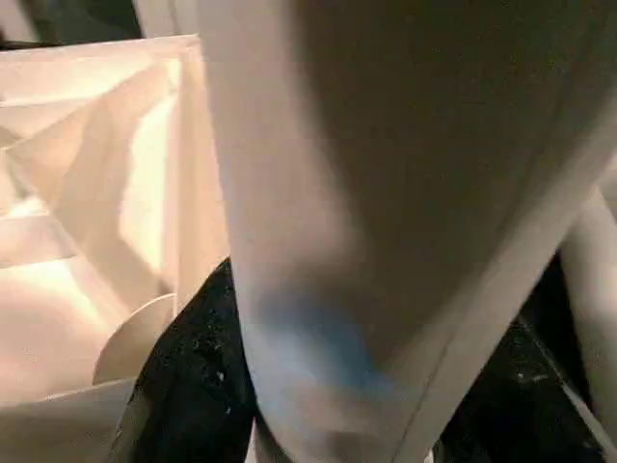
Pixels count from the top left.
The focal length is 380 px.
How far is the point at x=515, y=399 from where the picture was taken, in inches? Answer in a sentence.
The camera sees the point at x=515, y=399 at a depth of 2.5 in.
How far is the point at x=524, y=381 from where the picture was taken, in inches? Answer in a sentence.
The camera sees the point at x=524, y=381 at a depth of 2.5 in.
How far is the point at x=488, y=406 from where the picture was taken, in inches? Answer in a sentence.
The camera sees the point at x=488, y=406 at a depth of 2.6 in.
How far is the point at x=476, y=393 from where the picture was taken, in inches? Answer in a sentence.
The camera sees the point at x=476, y=393 at a depth of 2.7 in.
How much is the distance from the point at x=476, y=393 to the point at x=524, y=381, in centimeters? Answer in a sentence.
The point at x=476, y=393 and the point at x=524, y=381 are 0.8 cm apart.
